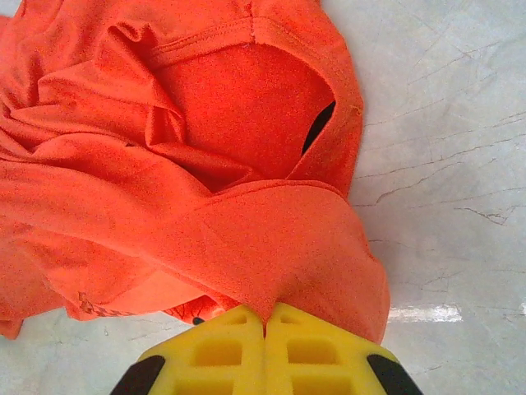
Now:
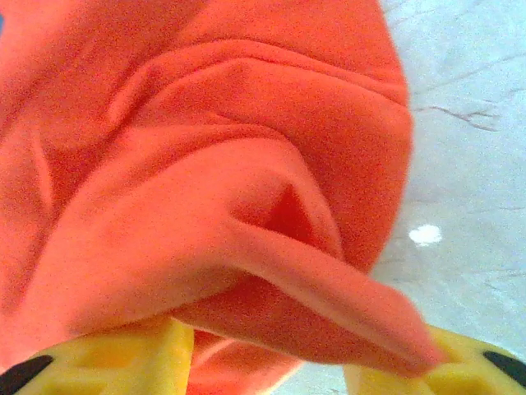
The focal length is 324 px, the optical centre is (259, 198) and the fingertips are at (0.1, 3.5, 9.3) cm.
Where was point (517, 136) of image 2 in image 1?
[518, 230]
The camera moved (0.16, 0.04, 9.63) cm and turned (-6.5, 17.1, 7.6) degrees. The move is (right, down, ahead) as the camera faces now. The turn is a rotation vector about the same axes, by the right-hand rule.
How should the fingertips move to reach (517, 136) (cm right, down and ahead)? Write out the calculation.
Match in image 1: (518, 230)
Lens distortion: small
With the camera's turn undone = (518, 230) rotated by (6.5, -17.1, -7.6) degrees = (386, 168)
Shift in x = 386 - 517 = -131 px
Pixels from centre = 386 - 259 = 127 px
Depth = (focal length × move right - pixels from centre × move ahead) / shift = (324 × 0.16 - 127 × 9.63) / (-131) = (51.84 - 1223.01) / (-131) = -1171.17 / (-131) = 8.9 cm
Right of the camera = (x - centre x) × depth / focal length = (517 - 259) × 8.9 / 324 = 7.1 cm
Down from the camera = (y - centre y) × depth / focal length = (136 - 198) × 8.9 / 324 = -1.7 cm
Offset = (right, down, depth) - fingertips = (7.1, -1.7, 8.9) - (0.1, 3.5, 9.3) = (7.0, -5.2, -0.4) cm
Is that point where the fingertips would close? no
